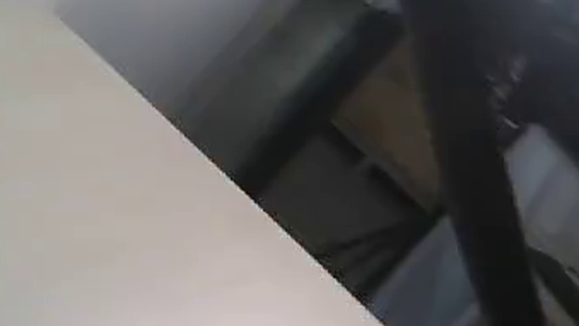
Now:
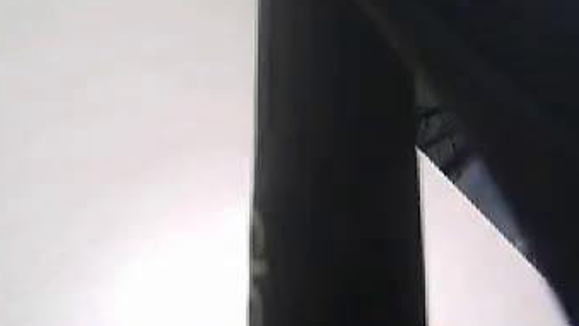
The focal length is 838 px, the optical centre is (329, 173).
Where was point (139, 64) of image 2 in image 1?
[91, 192]
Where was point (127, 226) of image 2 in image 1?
[86, 303]
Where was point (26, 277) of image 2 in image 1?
out of view
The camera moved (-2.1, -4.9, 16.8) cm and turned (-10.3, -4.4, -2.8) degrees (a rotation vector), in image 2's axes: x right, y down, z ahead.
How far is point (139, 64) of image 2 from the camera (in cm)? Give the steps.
Match in image 1: (91, 192)
Lens distortion: small
Corrected for the turn = (91, 192) rotated by (10.3, 4.4, 2.8) degrees = (160, 31)
Parallax in y = 31 − 64 = -33 px
Pixels from centre = 31 − 173 = -142 px
Depth = (focal length × move down − pixels from centre × move ahead) ÷ parallax = (838 × (-4.9) − (-142) × 16.8) ÷ (-33) = (-4106.2 − (-2385.6)) ÷ (-33) = -1720.6 ÷ (-33) = 52.1 cm
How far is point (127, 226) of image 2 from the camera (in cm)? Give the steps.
Match in image 1: (86, 303)
Lens distortion: small
Corrected for the turn = (86, 303) rotated by (10.3, 4.4, 2.8) degrees = (154, 140)
Parallax in y = 140 − 226 = -86 px
Pixels from centre = 140 − 173 = -33 px
Depth = (focal length × move down − pixels from centre × move ahead) ÷ parallax = (838 × (-4.9) − (-33) × 16.8) ÷ (-86) = (-4106.2 − (-554.4)) ÷ (-86) = -3551.8 ÷ (-86) = 41.3 cm
